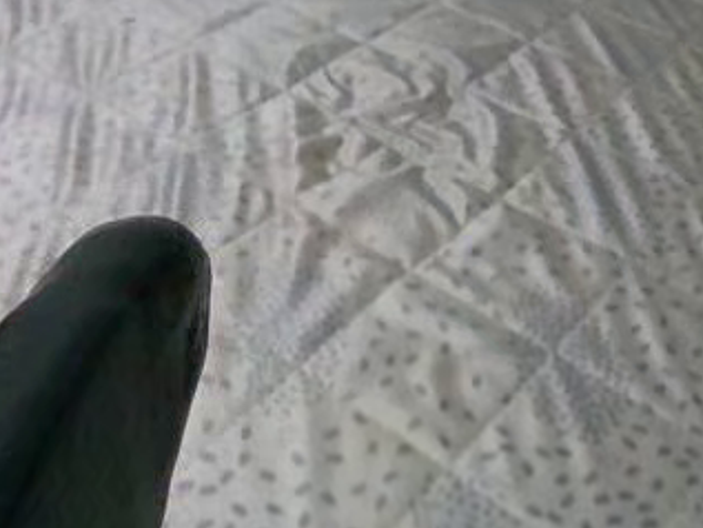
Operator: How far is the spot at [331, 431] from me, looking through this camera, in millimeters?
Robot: approx. 459 millimeters
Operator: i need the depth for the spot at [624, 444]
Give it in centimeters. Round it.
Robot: approx. 46 centimeters
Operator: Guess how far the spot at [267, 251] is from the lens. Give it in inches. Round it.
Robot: approx. 22 inches
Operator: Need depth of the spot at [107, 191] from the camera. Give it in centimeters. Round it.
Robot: approx. 58 centimeters
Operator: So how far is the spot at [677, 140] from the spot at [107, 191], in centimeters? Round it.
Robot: approx. 40 centimeters
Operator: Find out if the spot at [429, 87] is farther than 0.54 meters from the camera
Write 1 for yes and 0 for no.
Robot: 1
